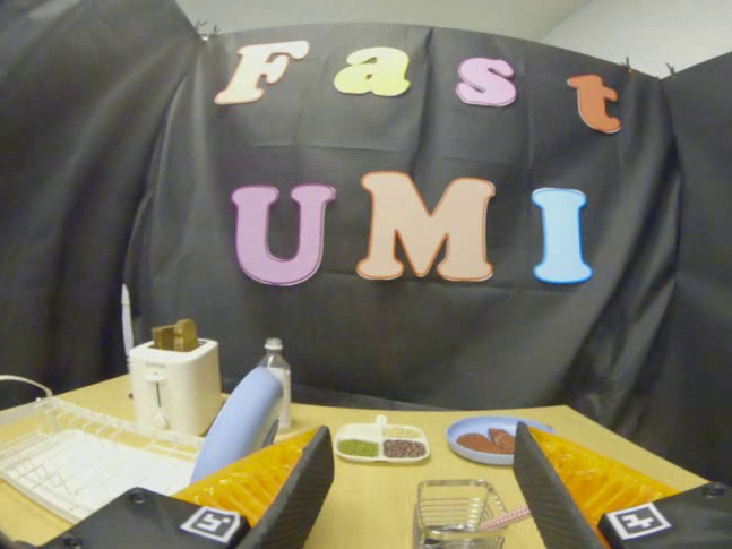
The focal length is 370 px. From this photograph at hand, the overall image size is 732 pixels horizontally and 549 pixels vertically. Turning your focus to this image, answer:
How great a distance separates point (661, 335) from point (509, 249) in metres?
0.610

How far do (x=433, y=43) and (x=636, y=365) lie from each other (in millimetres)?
1422

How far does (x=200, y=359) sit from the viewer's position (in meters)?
0.598

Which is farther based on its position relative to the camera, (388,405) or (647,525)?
(388,405)

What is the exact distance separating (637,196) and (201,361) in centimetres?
130.2

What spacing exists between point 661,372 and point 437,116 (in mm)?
1193

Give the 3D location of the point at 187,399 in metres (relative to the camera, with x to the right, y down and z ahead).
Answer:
(-0.306, 0.227, 0.532)

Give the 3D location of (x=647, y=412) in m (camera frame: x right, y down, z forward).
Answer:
(0.895, 0.522, 0.865)

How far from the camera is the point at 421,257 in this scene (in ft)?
3.317

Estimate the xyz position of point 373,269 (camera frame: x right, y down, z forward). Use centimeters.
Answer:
(2.1, -1.4, 101.1)

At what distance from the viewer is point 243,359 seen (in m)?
1.004

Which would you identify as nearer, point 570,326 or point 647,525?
point 647,525

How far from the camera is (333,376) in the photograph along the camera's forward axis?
3.322ft

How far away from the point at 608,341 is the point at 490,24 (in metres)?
2.208

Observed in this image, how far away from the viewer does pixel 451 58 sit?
1060 millimetres

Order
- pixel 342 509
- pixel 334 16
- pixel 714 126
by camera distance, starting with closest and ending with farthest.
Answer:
pixel 342 509 < pixel 714 126 < pixel 334 16

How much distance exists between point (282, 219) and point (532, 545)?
3.293 ft

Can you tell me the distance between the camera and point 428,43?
42.18 inches

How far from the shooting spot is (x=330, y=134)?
1.033m

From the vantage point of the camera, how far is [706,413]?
637 millimetres

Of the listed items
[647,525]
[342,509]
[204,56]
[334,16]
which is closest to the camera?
[647,525]

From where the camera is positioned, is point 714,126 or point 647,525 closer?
point 647,525

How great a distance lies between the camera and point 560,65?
41.46 inches
